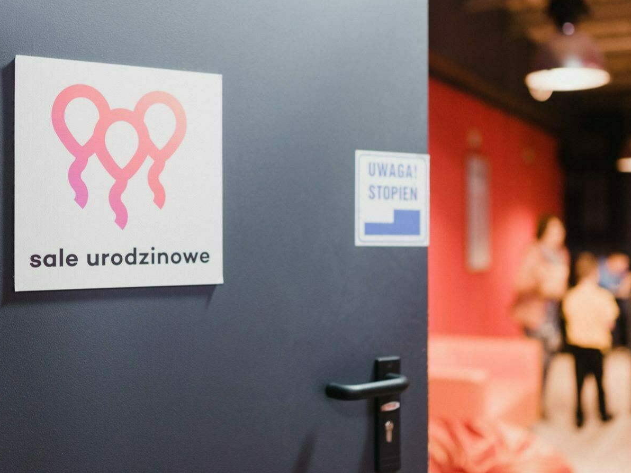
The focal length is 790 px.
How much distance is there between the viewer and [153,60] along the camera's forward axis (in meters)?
1.38

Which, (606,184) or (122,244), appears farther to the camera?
(606,184)

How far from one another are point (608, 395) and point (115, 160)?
662 centimetres

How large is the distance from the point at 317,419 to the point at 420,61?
80 cm

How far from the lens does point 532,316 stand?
643cm

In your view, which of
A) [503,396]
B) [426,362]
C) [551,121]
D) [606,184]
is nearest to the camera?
[426,362]

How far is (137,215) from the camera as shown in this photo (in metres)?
1.37

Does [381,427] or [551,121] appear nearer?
[381,427]

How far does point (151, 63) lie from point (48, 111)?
20 cm

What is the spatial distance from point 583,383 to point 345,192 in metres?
4.98

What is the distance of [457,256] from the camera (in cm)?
676

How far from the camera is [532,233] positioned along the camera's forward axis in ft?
31.5

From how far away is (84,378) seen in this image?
1.33 metres

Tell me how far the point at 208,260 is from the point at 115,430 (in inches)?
13.1

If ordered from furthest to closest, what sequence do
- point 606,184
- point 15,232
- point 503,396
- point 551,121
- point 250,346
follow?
point 606,184, point 551,121, point 503,396, point 250,346, point 15,232

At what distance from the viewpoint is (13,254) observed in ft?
4.13

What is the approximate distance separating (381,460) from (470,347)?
4.17 m

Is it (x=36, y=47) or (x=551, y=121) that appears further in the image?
(x=551, y=121)

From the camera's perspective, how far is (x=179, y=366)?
1.42 m

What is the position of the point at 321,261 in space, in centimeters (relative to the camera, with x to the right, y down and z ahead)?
(1, 5, 159)

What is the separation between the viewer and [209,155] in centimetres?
144

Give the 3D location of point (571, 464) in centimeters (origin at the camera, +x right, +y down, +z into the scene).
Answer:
(161, 143, 511)

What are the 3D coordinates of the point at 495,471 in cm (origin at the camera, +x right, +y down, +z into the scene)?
(75, 98, 340)
